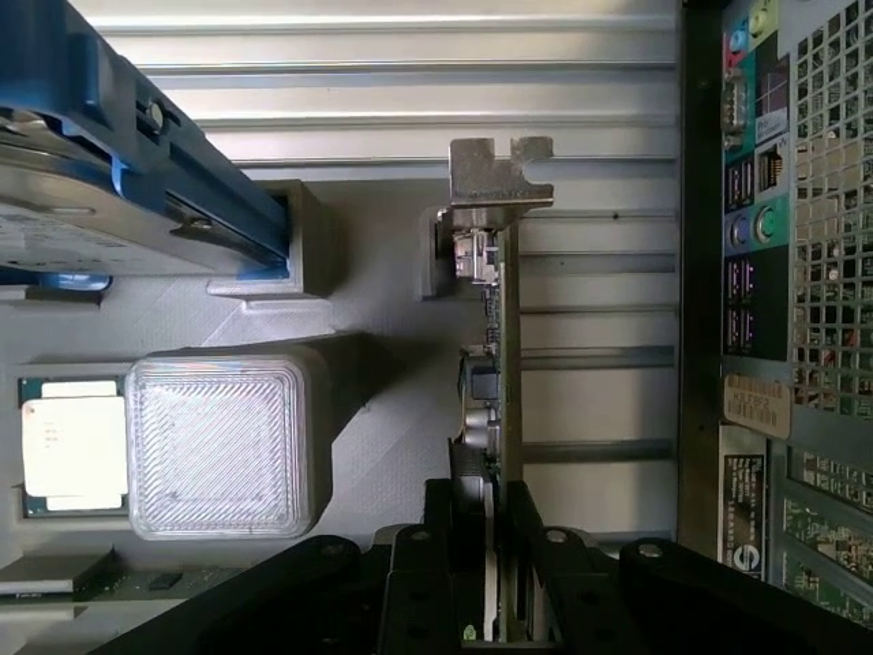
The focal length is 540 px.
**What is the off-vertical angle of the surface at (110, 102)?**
8 degrees

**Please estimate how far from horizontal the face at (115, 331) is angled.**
0 degrees

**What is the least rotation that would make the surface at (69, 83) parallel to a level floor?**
75 degrees

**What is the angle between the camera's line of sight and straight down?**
3 degrees

